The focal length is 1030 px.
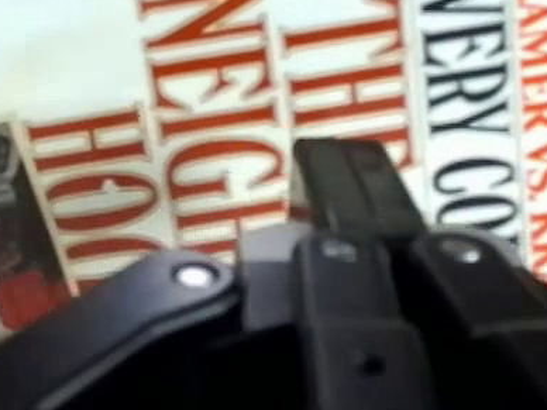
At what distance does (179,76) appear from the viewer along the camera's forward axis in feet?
0.609

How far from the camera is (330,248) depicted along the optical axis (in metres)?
0.130

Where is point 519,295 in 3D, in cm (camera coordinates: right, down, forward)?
(2.8, 1.0, 12.4)

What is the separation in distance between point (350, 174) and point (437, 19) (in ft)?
0.155

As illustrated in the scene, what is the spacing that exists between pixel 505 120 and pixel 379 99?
0.078ft

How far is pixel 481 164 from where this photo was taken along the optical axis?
0.658ft

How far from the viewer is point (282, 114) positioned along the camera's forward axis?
0.191 metres

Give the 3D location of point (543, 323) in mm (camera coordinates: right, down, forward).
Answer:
(27, 12, 112)

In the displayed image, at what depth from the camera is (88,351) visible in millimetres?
106

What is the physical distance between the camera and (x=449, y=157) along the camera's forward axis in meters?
0.199

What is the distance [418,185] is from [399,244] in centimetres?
6.2

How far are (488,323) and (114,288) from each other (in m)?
0.041

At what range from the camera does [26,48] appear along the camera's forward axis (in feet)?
0.591

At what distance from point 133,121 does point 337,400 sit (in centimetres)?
10.3

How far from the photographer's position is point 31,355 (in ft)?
0.345

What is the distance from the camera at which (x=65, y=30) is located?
0.180 metres

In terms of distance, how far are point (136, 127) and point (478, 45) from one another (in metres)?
0.064

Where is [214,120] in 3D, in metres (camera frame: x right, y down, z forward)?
(-0.011, -0.016, 0.190)
